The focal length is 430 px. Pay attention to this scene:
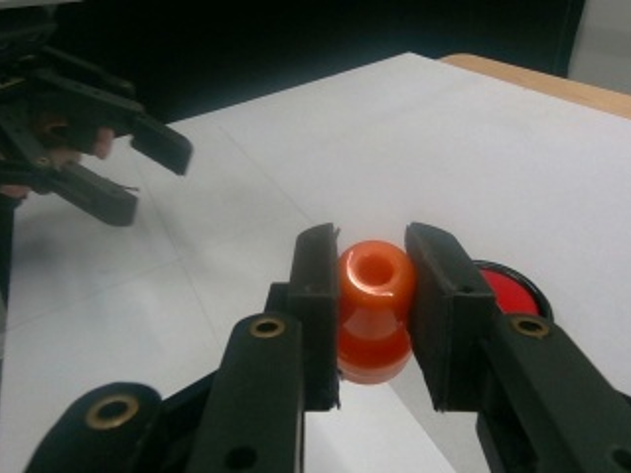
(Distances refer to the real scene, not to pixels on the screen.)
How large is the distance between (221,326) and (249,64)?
0.453 meters

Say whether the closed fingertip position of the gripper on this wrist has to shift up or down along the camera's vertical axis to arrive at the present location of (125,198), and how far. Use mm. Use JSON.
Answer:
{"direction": "up", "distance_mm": 26}

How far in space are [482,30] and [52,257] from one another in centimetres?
100.4

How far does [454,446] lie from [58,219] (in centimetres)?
33.8

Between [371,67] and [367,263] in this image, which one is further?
[371,67]

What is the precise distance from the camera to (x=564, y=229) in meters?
0.266

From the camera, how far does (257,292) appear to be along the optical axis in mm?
261

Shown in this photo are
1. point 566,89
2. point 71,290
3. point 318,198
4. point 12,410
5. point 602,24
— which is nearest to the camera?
point 12,410

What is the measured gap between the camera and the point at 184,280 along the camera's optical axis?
0.278m

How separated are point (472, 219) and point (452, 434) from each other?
0.152 m

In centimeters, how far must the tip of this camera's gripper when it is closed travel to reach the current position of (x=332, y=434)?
10.8

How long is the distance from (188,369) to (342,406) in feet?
0.272

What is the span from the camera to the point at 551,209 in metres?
0.283

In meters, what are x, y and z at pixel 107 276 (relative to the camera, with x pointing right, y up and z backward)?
(-0.138, -0.027, -0.291)

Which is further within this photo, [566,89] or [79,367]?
[566,89]

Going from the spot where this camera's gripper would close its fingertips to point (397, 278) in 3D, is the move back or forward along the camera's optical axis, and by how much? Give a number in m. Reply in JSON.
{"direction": "back", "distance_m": 0.030}

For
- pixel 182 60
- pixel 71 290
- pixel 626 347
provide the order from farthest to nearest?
pixel 182 60 > pixel 71 290 > pixel 626 347

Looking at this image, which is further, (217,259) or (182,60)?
(182,60)

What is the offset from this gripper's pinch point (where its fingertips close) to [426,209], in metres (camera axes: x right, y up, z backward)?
(0.066, 0.025, -0.190)

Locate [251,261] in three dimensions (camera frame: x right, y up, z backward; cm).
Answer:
(-4.2, -1.6, -28.5)

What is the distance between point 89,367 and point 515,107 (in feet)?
1.361

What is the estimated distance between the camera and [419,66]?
53.4cm

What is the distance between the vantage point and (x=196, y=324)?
247 millimetres

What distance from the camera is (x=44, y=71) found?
0.816 ft

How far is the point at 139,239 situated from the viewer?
32.0 cm

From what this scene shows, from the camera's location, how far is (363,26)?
69.5cm

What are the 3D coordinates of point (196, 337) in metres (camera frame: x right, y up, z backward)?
(-0.065, -0.056, -0.239)
